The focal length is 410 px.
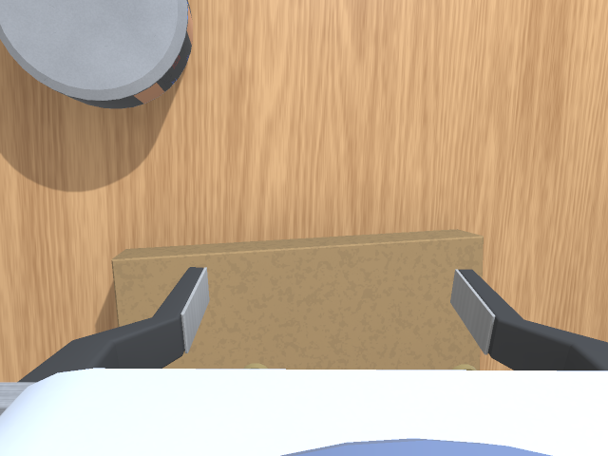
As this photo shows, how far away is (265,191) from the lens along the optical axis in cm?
24.4

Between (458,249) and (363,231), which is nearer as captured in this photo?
(458,249)

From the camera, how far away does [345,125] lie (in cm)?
24.6

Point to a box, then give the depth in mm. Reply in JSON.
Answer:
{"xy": [314, 300], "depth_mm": 226}

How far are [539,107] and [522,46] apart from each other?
4.0 cm

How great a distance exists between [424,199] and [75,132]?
20.5cm

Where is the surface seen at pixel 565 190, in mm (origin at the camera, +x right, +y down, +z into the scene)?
(175, -25, 277)

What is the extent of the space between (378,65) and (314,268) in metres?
0.126

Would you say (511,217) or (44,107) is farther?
(511,217)

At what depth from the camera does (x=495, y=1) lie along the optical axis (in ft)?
0.824

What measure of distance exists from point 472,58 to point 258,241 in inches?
6.76

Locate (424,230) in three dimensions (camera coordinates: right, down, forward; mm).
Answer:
(76, 2, 264)

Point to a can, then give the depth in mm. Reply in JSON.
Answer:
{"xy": [100, 47], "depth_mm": 188}

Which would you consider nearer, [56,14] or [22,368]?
[56,14]

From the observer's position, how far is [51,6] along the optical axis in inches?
7.17

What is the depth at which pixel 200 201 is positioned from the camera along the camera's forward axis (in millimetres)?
238

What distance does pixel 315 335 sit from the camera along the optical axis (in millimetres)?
228

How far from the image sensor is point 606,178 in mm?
281

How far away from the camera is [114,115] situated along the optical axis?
0.736 feet
